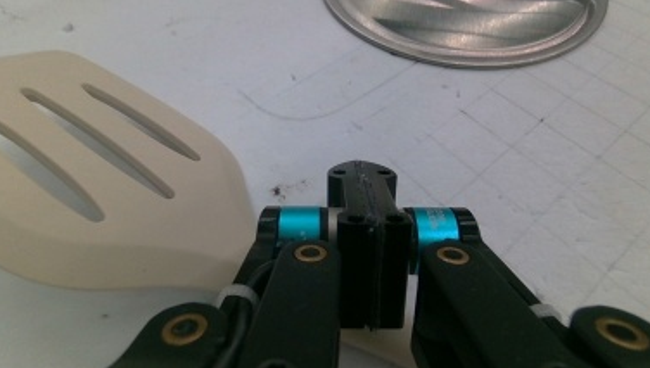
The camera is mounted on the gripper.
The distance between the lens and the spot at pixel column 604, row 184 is 13.2 centimetres.
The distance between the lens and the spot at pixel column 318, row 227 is 7.6 centimetres.
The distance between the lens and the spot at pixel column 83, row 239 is 9.3 centimetres.
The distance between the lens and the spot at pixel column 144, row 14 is 19.6 centimetres.
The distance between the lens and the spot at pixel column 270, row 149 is 14.5 centimetres.
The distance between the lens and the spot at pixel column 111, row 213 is 10.1 centimetres.
